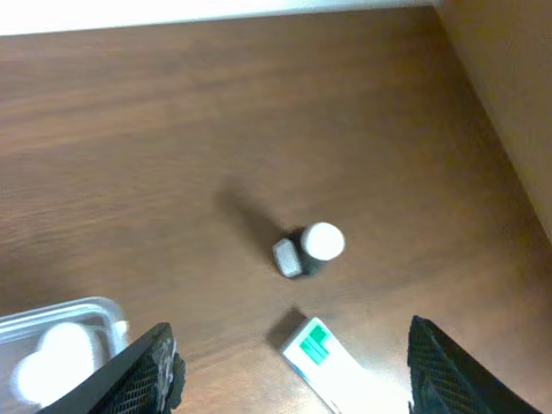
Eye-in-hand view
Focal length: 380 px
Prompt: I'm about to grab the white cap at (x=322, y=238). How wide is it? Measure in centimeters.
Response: 3.6 centimeters.

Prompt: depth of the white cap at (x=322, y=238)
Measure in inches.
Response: 13.2 inches.

